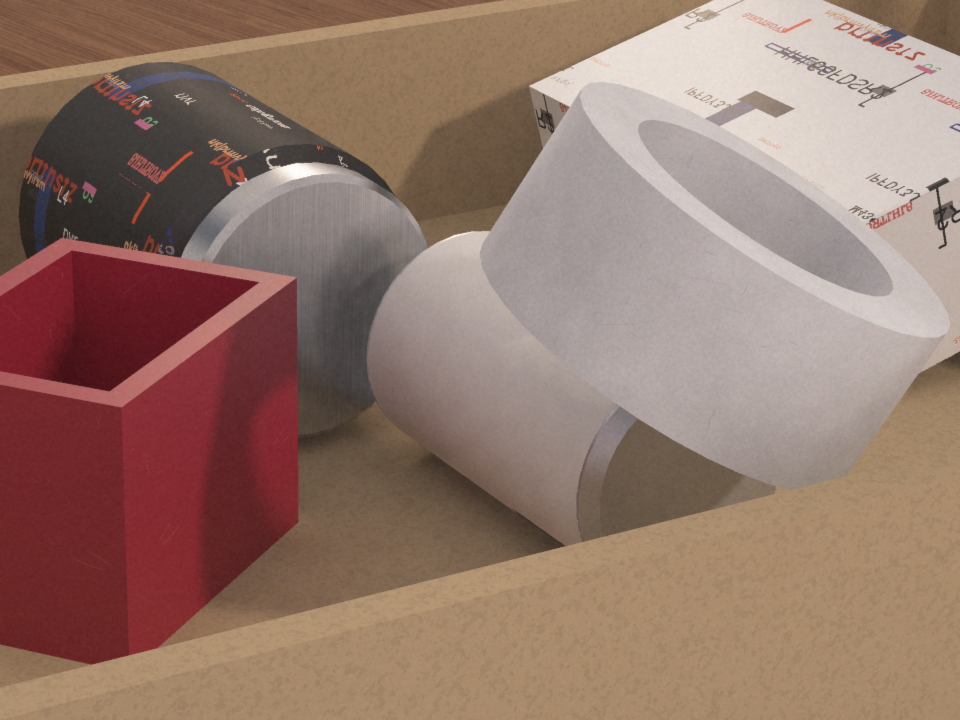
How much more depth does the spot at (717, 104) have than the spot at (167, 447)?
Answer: 23.2 centimeters more distance.
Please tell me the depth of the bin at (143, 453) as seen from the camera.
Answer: Its depth is about 79.9 centimeters.
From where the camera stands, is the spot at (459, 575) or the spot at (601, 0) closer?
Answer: The spot at (459, 575) is closer.
